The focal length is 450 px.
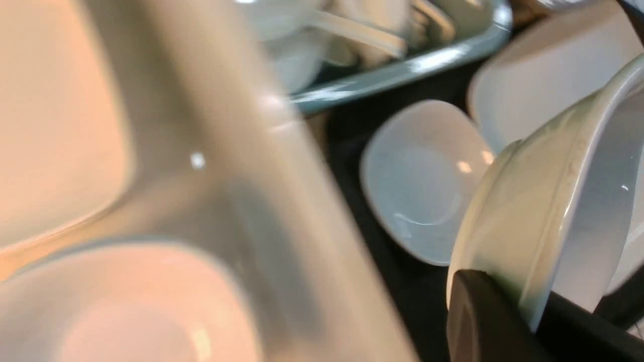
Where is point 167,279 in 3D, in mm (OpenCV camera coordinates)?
(-73, 43, 212)

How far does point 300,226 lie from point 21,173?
0.161 m

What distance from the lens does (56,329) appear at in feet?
0.664

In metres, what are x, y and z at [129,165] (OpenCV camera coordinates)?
(-0.115, -0.012, 0.270)

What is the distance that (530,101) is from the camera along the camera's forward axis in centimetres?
44.3

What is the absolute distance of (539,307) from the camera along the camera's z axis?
0.094m

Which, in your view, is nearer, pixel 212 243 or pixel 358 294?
pixel 358 294

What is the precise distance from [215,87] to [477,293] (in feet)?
0.724

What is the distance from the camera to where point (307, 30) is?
34.6cm

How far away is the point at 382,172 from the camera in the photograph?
0.373 meters

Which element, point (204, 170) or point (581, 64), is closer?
point (204, 170)

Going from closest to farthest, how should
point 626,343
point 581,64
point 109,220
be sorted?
point 626,343, point 109,220, point 581,64

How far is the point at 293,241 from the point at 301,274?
0.090ft

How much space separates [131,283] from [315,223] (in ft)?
0.297

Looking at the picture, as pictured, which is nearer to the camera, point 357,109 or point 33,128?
point 33,128

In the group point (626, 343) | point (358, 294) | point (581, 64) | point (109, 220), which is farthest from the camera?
point (581, 64)

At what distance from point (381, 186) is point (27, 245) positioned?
0.244 metres

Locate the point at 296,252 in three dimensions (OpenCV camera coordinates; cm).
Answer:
(-1.7, 4.1, 28.0)

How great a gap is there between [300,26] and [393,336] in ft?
0.729

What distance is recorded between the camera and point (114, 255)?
0.655 feet

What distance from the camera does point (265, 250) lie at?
0.347 meters

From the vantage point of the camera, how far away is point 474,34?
0.354 metres

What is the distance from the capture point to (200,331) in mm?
230
